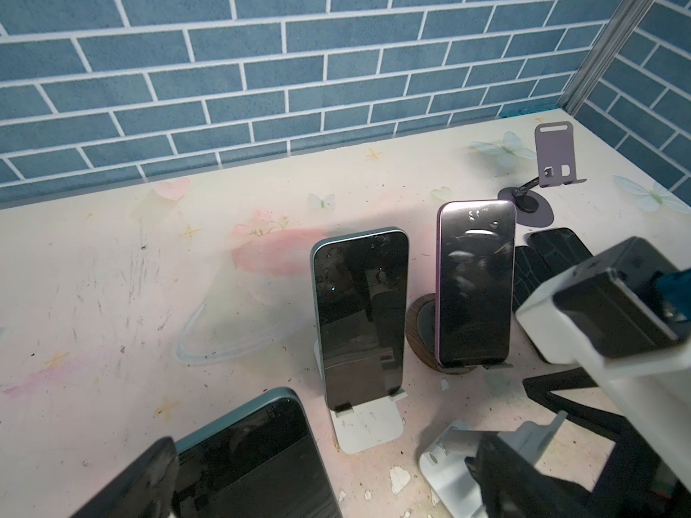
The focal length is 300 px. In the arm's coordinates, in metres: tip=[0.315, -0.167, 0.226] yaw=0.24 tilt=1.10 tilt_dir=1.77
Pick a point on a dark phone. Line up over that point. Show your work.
Dark phone: pixel (475, 224)
Spot straight below the gripper: (315, 464)
Gap right in the picture ≈ 0.139 m
Gap up in the picture ≈ 0.171 m
Picture right, in the arm's axes = (cos(yaw), sin(yaw)) = (cos(0.24), sin(0.24)) = (0.971, 0.238)
Picture up, in the arm's axes = (-sin(yaw), cos(yaw)) = (-0.238, 0.971)
Move = gap right × picture right + gap up × picture up = 0.139 × (0.971, 0.238) + 0.171 × (-0.238, 0.971) = (0.094, 0.199) m
Target = tip + move = (0.315, -0.167) + (0.094, 0.199) = (0.409, 0.032) m
Length of the move = √(0.094² + 0.199²) = 0.220 m
Already lined up (within 0.02 m)? 0.220 ≥ 0.02, so no
